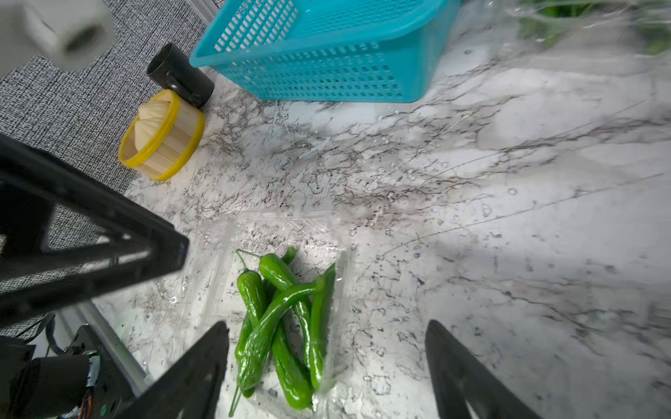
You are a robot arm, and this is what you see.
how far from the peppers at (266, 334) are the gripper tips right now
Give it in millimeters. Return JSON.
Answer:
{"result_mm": 123}
